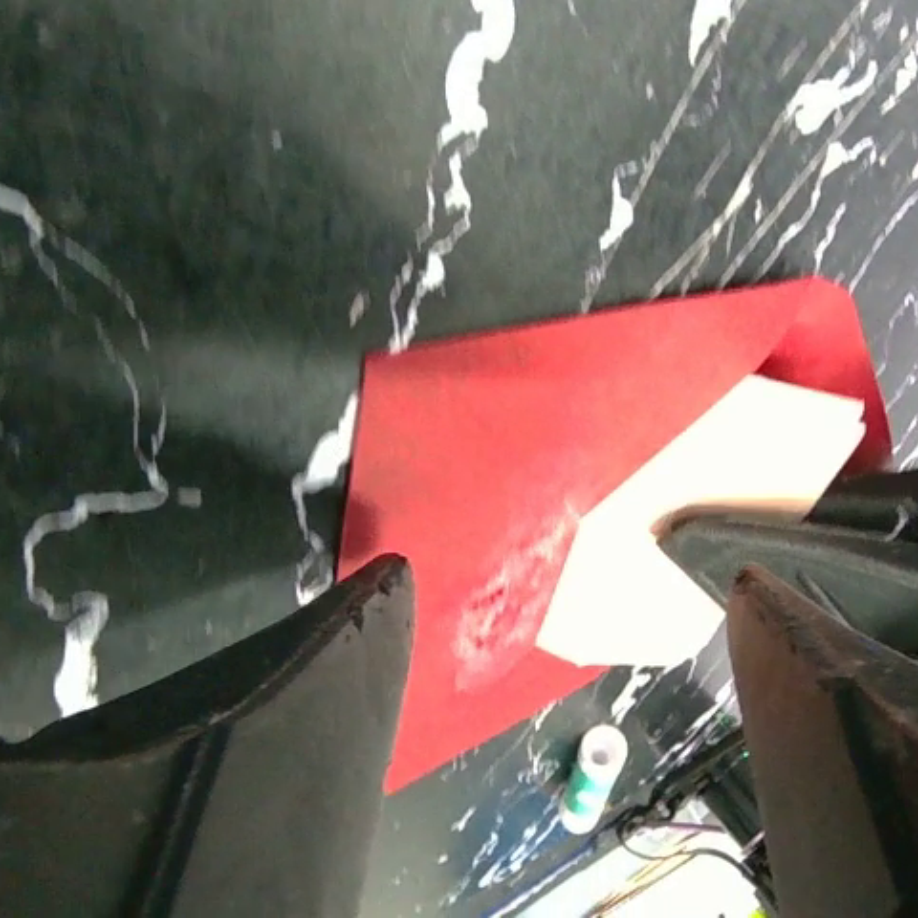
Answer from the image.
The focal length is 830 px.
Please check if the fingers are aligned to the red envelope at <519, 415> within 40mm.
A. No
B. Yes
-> B
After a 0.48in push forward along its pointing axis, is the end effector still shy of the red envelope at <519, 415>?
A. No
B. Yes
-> B
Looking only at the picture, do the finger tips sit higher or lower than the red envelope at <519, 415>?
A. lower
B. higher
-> A
